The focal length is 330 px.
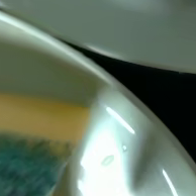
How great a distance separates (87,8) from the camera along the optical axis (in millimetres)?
86

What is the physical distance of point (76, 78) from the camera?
10.3 centimetres

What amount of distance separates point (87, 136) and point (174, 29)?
0.151 feet

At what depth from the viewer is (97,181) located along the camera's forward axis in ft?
0.36

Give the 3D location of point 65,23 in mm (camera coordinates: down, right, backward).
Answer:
(-18, -7, -88)

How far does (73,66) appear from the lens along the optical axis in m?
0.10

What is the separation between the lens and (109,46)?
0.09 m

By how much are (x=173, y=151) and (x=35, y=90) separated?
46mm

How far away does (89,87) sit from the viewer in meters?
0.10

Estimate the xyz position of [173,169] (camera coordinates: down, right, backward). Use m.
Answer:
(0.023, 0.024, -0.101)

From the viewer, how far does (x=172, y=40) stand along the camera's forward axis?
81mm

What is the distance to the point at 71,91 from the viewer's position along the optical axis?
0.347 ft

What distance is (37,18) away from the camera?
9.0 centimetres

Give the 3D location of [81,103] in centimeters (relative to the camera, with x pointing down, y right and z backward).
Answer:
(0.2, -0.5, -10.7)

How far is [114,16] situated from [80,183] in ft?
0.19
